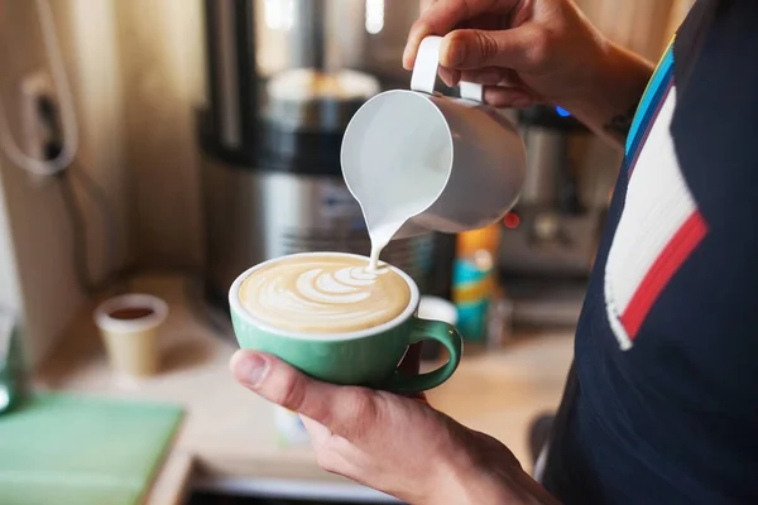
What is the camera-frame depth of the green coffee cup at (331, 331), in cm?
46.8
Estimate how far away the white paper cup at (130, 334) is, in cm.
98.1
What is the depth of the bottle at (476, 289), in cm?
108.8
